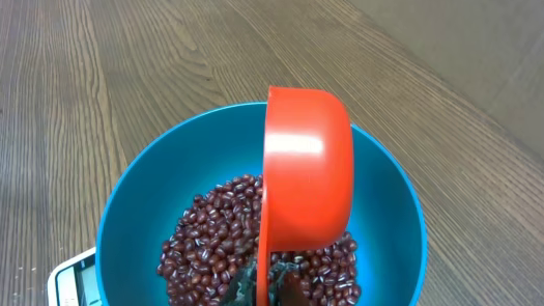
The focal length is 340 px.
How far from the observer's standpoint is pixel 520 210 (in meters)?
0.29

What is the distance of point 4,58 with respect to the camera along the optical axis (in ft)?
1.47

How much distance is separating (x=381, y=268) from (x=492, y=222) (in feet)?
0.50

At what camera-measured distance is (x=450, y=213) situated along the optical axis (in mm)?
290

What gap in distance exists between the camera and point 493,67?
1.134ft

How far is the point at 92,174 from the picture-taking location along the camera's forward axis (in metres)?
0.32

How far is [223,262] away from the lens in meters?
0.20

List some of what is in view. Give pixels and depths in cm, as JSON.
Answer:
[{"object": "orange-red scoop", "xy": [305, 172], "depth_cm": 10.2}, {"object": "blue bowl", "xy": [390, 198], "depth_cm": 19.7}, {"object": "white scale", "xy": [74, 291], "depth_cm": 23.4}]

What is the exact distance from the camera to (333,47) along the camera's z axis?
45.4cm

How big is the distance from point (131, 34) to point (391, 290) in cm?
46.8

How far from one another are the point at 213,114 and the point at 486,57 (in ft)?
0.99

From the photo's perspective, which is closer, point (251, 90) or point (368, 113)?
point (368, 113)

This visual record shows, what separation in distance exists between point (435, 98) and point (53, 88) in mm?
452

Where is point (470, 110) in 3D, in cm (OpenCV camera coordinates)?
(22.2, -4.7, 37.3)

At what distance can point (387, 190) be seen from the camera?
0.20m

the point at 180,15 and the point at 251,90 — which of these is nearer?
the point at 251,90

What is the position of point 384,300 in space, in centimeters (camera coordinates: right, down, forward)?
(6.0, 7.8, 17.6)

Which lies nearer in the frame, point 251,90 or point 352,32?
point 251,90
